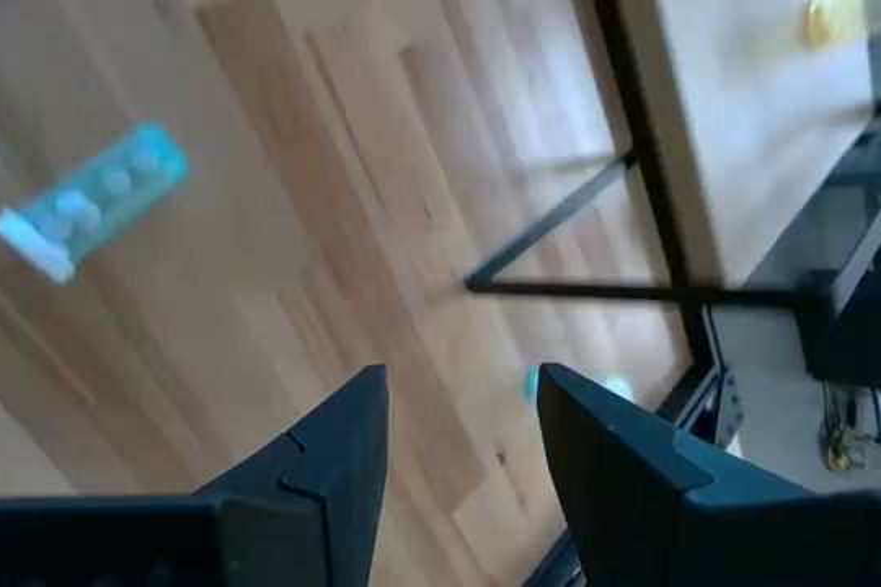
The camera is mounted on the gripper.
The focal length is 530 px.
remaining gripper advance to the teal bottle @ 95,199: 4 inches
the teal bottle @ 95,199 L/R of the jaws: left
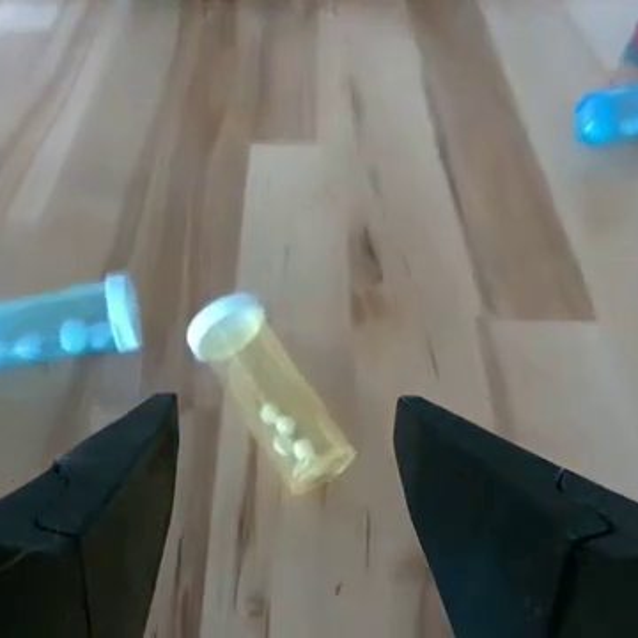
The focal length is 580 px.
remaining gripper advance to the light blue bottle @ 43,328: 4 inches
the light blue bottle @ 43,328 L/R of the jaws: left
